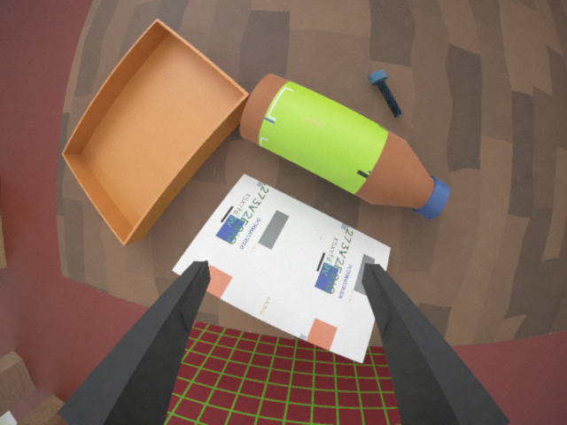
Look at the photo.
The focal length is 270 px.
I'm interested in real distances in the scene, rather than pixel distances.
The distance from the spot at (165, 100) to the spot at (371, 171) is 192 mm.
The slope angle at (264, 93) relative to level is 12 degrees.
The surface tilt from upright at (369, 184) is 51 degrees.
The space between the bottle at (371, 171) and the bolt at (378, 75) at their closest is 22 mm.
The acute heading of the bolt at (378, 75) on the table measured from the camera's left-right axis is 64 degrees.
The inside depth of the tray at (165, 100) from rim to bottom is 27 mm.
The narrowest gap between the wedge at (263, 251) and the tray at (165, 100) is 33 mm.
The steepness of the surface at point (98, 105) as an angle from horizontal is 90 degrees.
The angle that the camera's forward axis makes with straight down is 10 degrees.
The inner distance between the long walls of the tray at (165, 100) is 125 mm.
